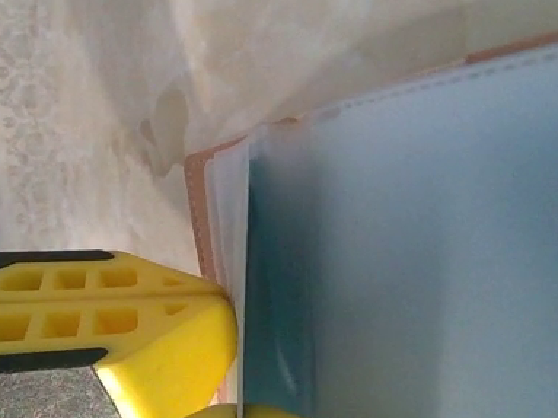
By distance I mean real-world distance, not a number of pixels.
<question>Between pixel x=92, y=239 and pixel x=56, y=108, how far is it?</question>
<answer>8.1 centimetres</answer>
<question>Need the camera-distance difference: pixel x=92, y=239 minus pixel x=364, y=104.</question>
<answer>17.4 centimetres</answer>
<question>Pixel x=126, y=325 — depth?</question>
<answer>12.8 centimetres</answer>
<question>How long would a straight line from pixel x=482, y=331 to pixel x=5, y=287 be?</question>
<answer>11.1 centimetres</answer>
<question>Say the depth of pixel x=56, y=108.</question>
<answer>30.4 centimetres</answer>
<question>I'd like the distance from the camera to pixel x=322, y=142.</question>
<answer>11.3 centimetres</answer>
